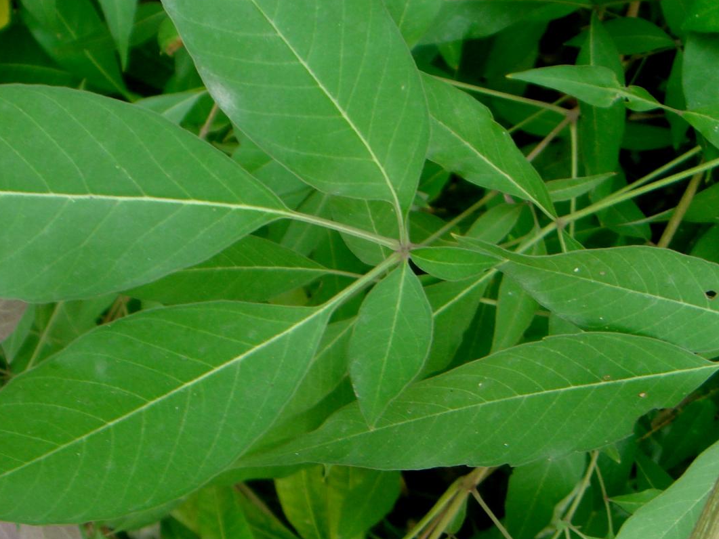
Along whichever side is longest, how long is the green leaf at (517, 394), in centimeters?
7.5 centimeters.

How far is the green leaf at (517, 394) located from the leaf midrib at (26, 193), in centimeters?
8.7 centimeters.

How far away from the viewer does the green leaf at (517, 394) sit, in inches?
6.6 inches.

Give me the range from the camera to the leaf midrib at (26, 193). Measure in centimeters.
14.1 centimeters.

